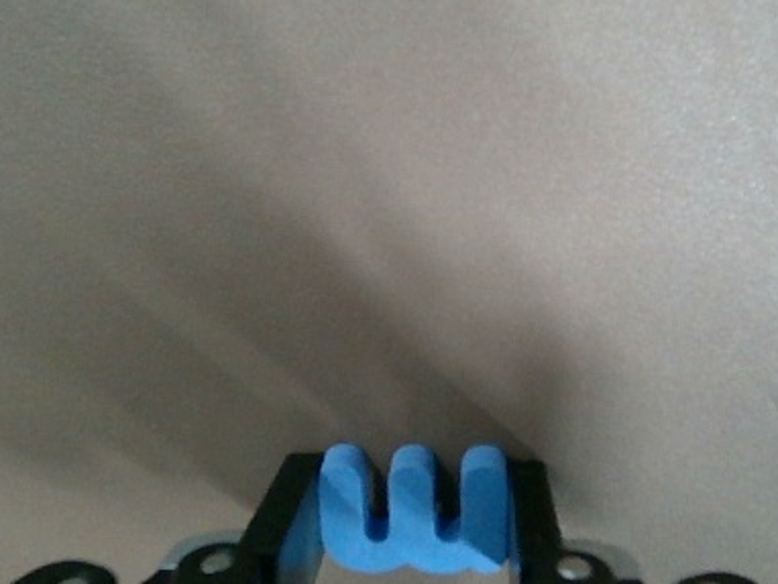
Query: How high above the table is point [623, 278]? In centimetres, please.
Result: ~0.0cm.
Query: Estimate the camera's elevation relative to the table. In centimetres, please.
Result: ~13.6cm.
